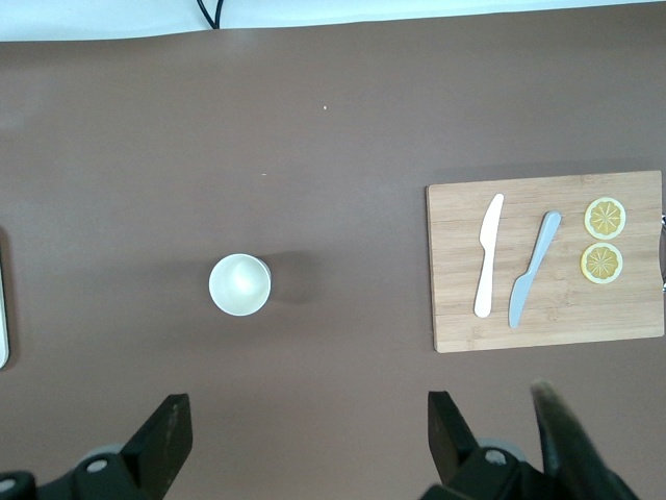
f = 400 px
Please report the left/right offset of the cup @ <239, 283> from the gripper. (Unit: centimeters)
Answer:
Left: 11.8 cm
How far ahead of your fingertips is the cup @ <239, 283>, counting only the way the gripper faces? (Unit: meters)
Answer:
0.395 m
